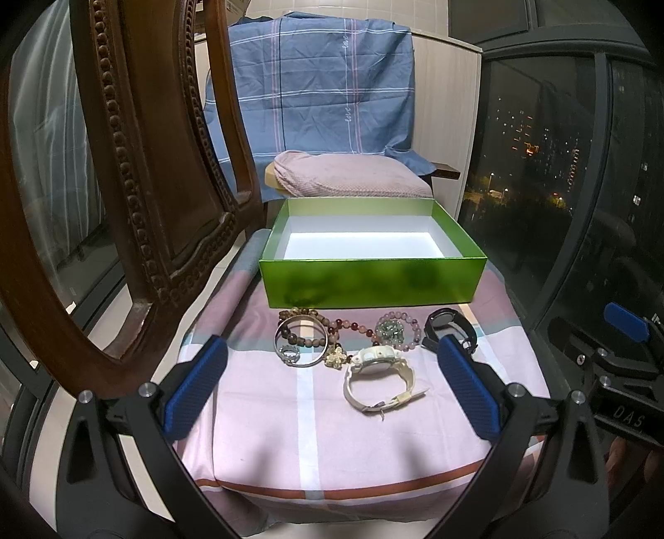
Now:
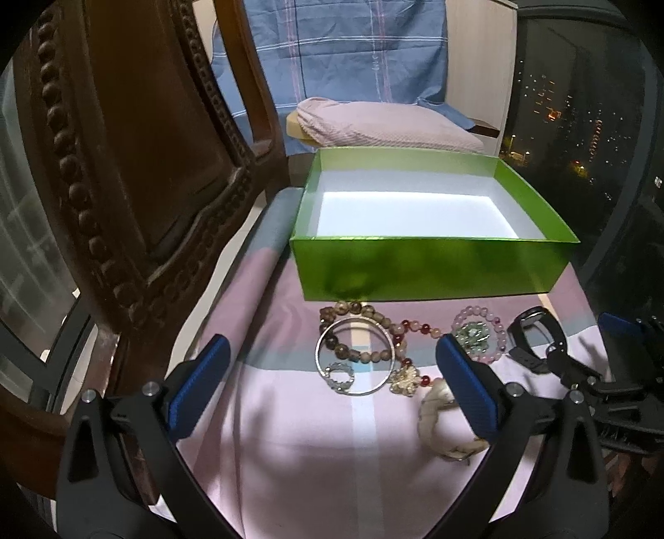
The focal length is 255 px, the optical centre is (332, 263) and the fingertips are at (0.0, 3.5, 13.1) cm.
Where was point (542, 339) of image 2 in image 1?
[458, 336]
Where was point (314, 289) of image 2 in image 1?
[277, 300]
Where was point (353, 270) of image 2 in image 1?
[307, 287]
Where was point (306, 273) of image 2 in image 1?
[271, 289]
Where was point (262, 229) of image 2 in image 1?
[242, 258]
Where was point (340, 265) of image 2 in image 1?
[297, 284]
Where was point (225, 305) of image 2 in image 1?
[214, 303]
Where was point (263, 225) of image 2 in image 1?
[242, 255]
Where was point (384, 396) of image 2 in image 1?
[320, 368]
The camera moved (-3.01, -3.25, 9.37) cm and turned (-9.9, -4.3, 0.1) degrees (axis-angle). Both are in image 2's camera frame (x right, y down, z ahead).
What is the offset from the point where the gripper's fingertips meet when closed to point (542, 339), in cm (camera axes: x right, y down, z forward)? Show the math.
Match in image 1: (458, 336)
Lens distortion: too large to triangulate
Estimated depth ~ 17.4 cm
Right of the camera ~ 20.1 cm
Down from the camera ~ 7.2 cm
Offset = (right, down, depth) - fingertips = (20.1, 7.2, 17.4) - (0.0, 3.5, 13.1) = (20.1, 3.7, 4.3) cm
Would the fingertips close on that exact spot? no
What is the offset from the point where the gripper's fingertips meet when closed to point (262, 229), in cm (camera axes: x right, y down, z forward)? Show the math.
Match in image 1: (242, 258)
Lens distortion: small
Without the rotation = (242, 258) rotated by (9.9, 4.3, -0.1) degrees = (262, 214)
Shift in y = 214 - 229 = -15 px
Pixels from centre = 214 - 263 = -49 px
Depth = (focal length * move down - pixels from centre * move ahead) / shift = (255 * (-3.25) - (-49) * 9.37) / (-15) = (-828.75 - (-459.13)) / (-15) = -369.62 / (-15) = 24.6 cm
Right of the camera ~ -7.0 cm
Down from the camera ~ -3.4 cm
Offset = (right, down, depth) - fingertips = (-7.0, -3.4, 24.6) - (0.0, 3.5, 13.1) = (-7.0, -6.9, 11.5) cm
Would the fingertips close on that exact spot? no
